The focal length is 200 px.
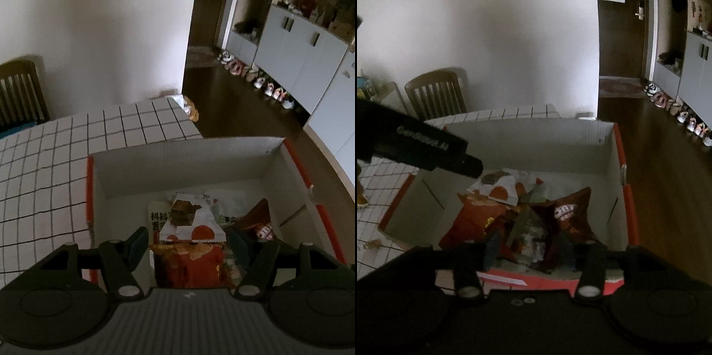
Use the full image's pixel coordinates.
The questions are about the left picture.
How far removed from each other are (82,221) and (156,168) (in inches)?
5.82

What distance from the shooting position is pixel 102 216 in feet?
0.808

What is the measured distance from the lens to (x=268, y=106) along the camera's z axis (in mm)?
1858

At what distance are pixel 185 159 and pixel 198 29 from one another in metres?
2.839

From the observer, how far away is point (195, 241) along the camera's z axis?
0.234 m

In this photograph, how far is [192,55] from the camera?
7.663 ft

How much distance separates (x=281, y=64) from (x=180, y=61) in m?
1.298

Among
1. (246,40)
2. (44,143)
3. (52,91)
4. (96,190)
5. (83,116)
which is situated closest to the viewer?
(96,190)

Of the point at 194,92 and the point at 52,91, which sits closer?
the point at 52,91

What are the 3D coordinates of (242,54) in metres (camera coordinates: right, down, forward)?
(0.808, -1.588, 2.188)

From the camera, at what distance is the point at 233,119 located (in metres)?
1.663

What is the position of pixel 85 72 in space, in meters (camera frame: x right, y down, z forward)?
(-0.495, -0.554, 0.905)

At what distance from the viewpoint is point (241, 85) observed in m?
2.042

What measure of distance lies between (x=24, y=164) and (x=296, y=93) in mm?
2109

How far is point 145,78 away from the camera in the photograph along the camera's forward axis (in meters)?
1.078

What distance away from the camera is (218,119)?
5.390 feet

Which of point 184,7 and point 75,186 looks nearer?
point 75,186

